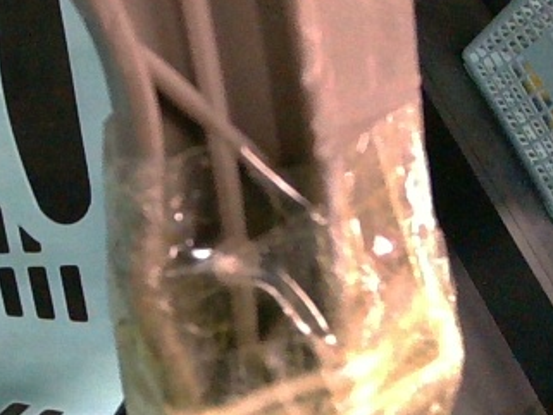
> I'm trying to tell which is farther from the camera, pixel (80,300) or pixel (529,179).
Comparing how far pixel (80,300) and pixel (529,179) are from the camera, the farther is pixel (529,179).
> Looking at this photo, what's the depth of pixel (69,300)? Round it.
The depth at pixel (69,300) is 0.26 m.
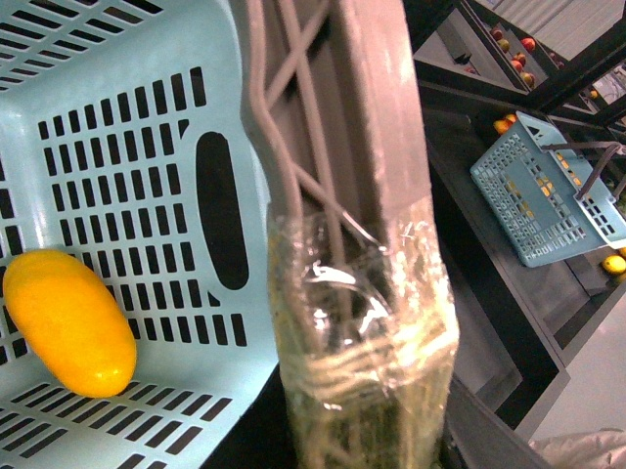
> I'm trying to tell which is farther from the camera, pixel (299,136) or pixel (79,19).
Comparing how far pixel (299,136) and pixel (79,19) are from the camera, the farther is pixel (79,19).
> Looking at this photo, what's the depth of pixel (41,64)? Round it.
The depth at pixel (41,64) is 0.25 m.
